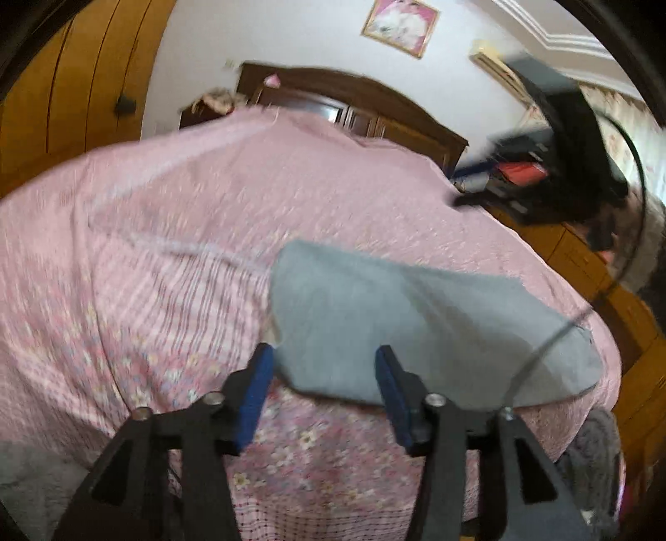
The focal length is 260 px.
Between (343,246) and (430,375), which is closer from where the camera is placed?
(430,375)

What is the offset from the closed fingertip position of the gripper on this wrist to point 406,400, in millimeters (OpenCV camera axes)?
(29, 5, -51)

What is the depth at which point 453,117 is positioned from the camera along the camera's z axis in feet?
6.785

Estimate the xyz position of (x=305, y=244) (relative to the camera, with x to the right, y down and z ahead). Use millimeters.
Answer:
(-16, -41, 243)

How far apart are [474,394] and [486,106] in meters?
3.340

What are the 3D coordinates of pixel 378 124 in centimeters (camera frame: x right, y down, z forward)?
(52.1, -152.4, 200.5)

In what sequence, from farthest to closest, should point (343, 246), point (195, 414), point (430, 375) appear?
point (343, 246)
point (430, 375)
point (195, 414)

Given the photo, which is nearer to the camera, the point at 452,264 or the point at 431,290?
the point at 431,290

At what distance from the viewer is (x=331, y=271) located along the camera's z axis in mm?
229

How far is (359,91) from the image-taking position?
1.819 m

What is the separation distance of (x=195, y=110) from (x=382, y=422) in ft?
6.411

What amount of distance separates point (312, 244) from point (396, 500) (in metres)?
0.230

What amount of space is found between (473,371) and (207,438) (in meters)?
0.223

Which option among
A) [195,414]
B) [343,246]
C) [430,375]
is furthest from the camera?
[343,246]

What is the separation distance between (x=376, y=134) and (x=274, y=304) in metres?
2.421

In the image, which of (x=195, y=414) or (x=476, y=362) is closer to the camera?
(x=195, y=414)

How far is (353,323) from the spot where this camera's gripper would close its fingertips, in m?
0.072

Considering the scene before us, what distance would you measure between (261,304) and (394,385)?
0.125 meters

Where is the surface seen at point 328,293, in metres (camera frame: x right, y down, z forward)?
(0.005, 0.006, 0.211)

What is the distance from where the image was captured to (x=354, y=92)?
1.820m

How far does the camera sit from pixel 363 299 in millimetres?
219

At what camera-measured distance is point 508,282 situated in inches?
12.38

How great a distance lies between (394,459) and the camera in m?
0.142

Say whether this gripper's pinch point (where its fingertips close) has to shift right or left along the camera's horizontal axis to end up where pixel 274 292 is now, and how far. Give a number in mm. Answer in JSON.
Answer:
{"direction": "left", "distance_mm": 37}

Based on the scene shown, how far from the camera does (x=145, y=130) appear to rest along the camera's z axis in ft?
5.162

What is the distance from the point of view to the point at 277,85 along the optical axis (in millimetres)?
1630

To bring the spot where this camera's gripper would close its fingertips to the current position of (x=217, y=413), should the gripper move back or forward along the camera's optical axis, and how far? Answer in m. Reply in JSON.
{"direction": "back", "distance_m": 0.060}
